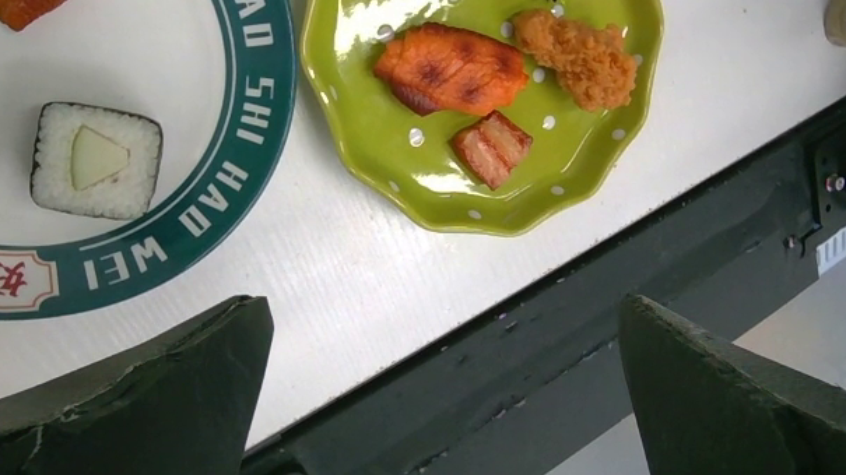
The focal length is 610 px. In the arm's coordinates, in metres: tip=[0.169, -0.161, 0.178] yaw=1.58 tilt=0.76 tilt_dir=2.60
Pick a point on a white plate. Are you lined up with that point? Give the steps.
White plate: pixel (253, 63)
Going straight down, the gripper lands at: (294, 200)
Offset right in the picture ≈ -0.016 m
Offset up in the picture ≈ 0.062 m
Picture right, in the arm's axes = (cos(yaw), sin(yaw)) = (cos(1.58), sin(1.58)) = (-0.009, 1.000)
Picture up, in the arm's axes = (-sin(yaw), cos(yaw)) = (-1.000, -0.009)
Move = offset right * picture right + offset up * picture up = -0.016 * (-0.009, 1.000) + 0.062 * (-1.000, -0.009) = (-0.062, -0.017) m
Goal = tip + move = (0.169, -0.161) + (-0.062, -0.017) = (0.107, -0.178) m
Distance to move = sqrt((-0.062)^2 + (-0.017)^2) = 0.064 m
Lined up (within 0.02 m)? 0.064 >= 0.02, so no
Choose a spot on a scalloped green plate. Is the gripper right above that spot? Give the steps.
Scalloped green plate: pixel (339, 77)
Going straight down, the gripper lands at: (294, 200)
Offset right in the picture ≈ 0.022 m
Offset up in the picture ≈ 0.057 m
Picture right, in the arm's axes = (cos(yaw), sin(yaw)) = (cos(1.58), sin(1.58)) = (-0.009, 1.000)
Picture up, in the arm's axes = (-sin(yaw), cos(yaw)) = (-1.000, -0.009)
Move = offset right * picture right + offset up * picture up = 0.022 * (-0.009, 1.000) + 0.057 * (-1.000, -0.009) = (-0.057, 0.021) m
Goal = tip + move = (0.169, -0.161) + (-0.057, 0.021) = (0.112, -0.140) m
Distance to move = sqrt((-0.057)^2 + 0.021^2) = 0.061 m
Lined up (within 0.02 m)? 0.061 >= 0.02, so no
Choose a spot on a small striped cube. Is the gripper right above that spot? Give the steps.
Small striped cube: pixel (490, 148)
Going straight down, the gripper lands at: (294, 200)
Offset right in the picture ≈ 0.095 m
Offset up in the picture ≈ 0.022 m
Picture right, in the arm's axes = (cos(yaw), sin(yaw)) = (cos(1.58), sin(1.58)) = (-0.009, 1.000)
Picture up, in the arm's axes = (-sin(yaw), cos(yaw)) = (-1.000, -0.009)
Move = offset right * picture right + offset up * picture up = 0.095 * (-0.009, 1.000) + 0.022 * (-1.000, -0.009) = (-0.023, 0.095) m
Goal = tip + move = (0.169, -0.161) + (-0.023, 0.095) = (0.146, -0.066) m
Distance to move = sqrt((-0.023)^2 + 0.095^2) = 0.098 m
Lined up (within 0.02 m)? 0.098 >= 0.02, so no
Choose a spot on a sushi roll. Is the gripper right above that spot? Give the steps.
Sushi roll: pixel (97, 159)
Going straight down, the gripper lands at: (294, 200)
Offset right in the picture ≈ -0.078 m
Offset up in the picture ≈ 0.027 m
Picture right, in the arm's axes = (cos(yaw), sin(yaw)) = (cos(1.58), sin(1.58)) = (-0.009, 1.000)
Picture up, in the arm's axes = (-sin(yaw), cos(yaw)) = (-1.000, -0.009)
Move = offset right * picture right + offset up * picture up = -0.078 * (-0.009, 1.000) + 0.027 * (-1.000, -0.009) = (-0.026, -0.078) m
Goal = tip + move = (0.169, -0.161) + (-0.026, -0.078) = (0.143, -0.239) m
Distance to move = sqrt((-0.026)^2 + (-0.078)^2) = 0.082 m
Lined up (within 0.02 m)? 0.082 >= 0.02, so no
